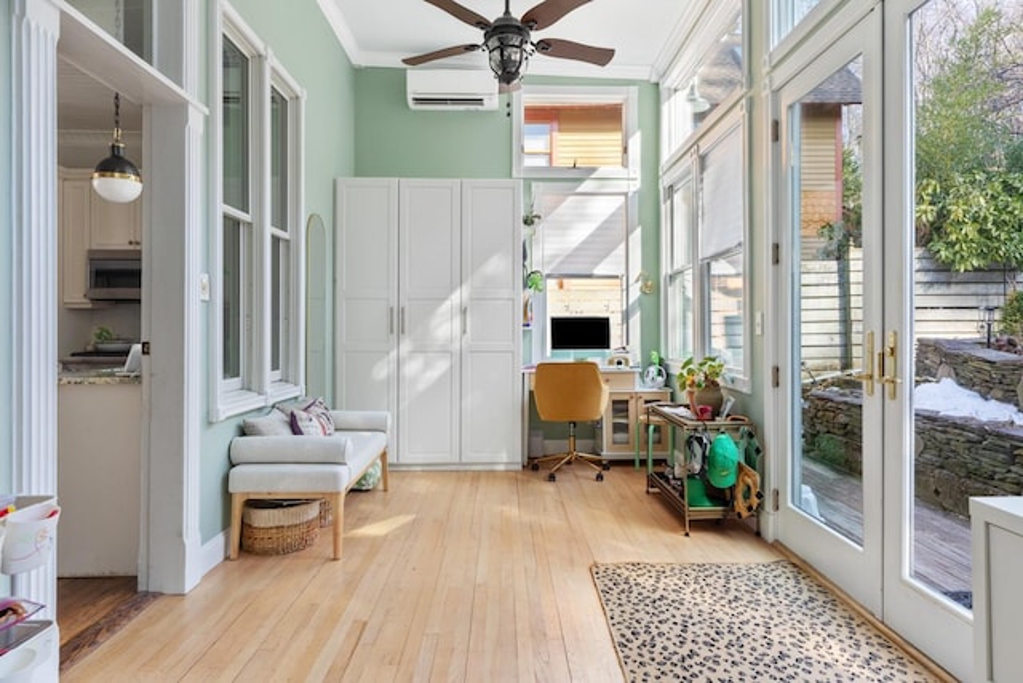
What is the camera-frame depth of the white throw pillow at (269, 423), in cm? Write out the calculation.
Edge pixels: (241, 425), (289, 422)
Real span parallel to the image plane ≈ 26.0 cm
Span in the image = √((289 - 241)² + (425 - 422)²) = 48 px
Focal length ≈ 590 px
Distance = focal length · real span / span in the image = 590 · 26.0 / 48 = 319.6 cm
